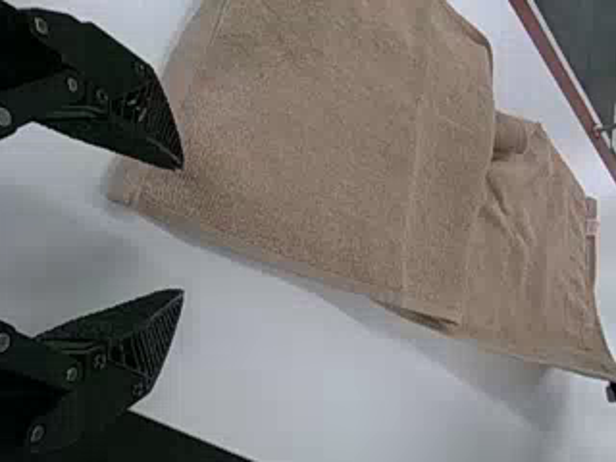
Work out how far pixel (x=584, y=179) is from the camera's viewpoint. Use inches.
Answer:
It's 24.1 in away.
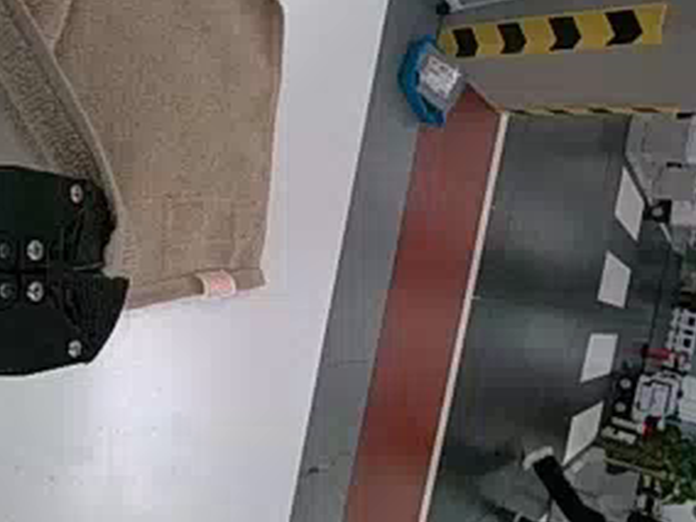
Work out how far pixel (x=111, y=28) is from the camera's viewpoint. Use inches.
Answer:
It's 11.7 in away.
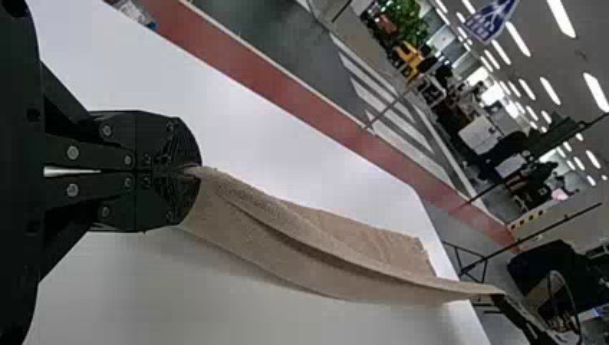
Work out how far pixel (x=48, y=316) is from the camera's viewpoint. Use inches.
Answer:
It's 10.5 in away.
